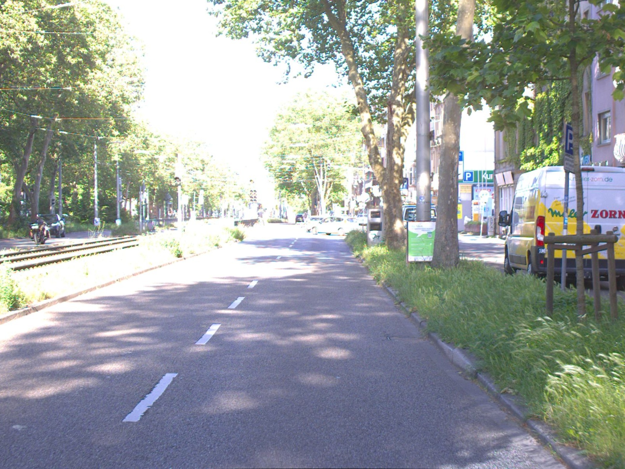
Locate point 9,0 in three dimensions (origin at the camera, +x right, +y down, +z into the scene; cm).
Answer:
(-1481, -1137, 6550)

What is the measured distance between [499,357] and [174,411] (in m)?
3.16

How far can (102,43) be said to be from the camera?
71.9 metres

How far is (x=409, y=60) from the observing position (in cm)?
4195

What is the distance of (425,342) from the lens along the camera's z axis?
16.1m

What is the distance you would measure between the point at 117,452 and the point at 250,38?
36335 millimetres

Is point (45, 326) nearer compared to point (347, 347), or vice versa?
point (347, 347)

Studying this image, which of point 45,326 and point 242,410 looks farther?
point 45,326

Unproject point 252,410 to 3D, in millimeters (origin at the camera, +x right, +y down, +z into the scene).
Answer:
(-461, 1330, 10219)

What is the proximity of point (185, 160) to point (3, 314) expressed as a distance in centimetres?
3680

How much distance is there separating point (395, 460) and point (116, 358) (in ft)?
19.9

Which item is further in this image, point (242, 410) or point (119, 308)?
point (119, 308)

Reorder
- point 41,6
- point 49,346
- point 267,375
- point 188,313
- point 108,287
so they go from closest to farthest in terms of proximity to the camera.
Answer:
point 267,375, point 49,346, point 188,313, point 108,287, point 41,6

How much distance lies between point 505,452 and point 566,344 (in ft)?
9.78

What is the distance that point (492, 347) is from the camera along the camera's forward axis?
40.3 ft

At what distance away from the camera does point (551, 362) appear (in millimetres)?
9876

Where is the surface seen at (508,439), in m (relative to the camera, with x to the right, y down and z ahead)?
(1.31, 1.36, 8.93)

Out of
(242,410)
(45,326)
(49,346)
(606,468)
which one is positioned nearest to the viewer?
(606,468)

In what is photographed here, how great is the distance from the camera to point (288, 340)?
632 inches

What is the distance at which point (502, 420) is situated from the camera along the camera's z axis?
9900mm

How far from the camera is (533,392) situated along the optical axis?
1031 centimetres

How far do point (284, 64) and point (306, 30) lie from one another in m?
7.37

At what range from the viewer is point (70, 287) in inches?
914
